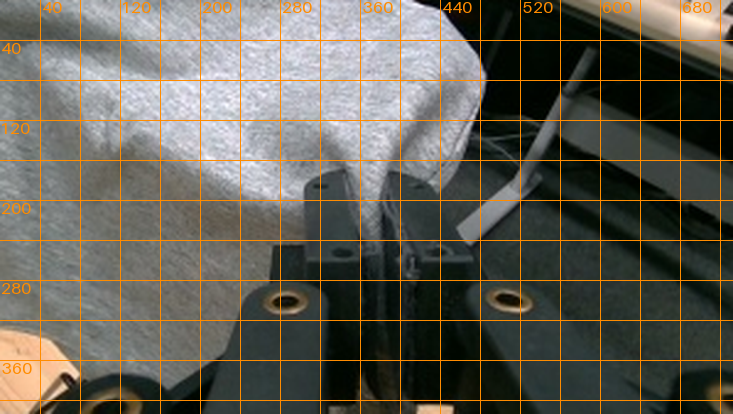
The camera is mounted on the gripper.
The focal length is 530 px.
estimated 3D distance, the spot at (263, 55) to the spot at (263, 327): 13.7 centimeters
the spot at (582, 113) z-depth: 152.7 centimeters
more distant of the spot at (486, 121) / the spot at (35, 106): the spot at (486, 121)
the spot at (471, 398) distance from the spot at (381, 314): 2.2 centimeters
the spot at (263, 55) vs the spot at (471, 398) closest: the spot at (471, 398)
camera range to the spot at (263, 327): 6.5 centimeters
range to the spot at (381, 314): 9.5 centimeters
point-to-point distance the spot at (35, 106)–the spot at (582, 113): 154.4 centimeters
